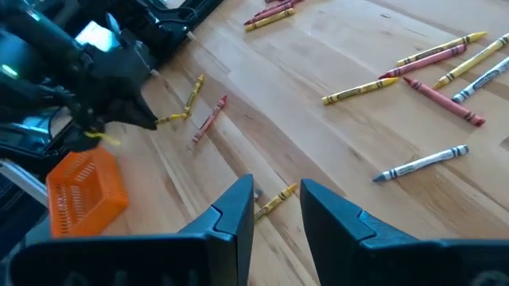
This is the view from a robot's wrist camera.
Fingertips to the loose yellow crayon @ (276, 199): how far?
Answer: ~8.4 inches
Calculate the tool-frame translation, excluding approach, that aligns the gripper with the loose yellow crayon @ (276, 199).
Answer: 0.4 inches right, 4.7 inches down
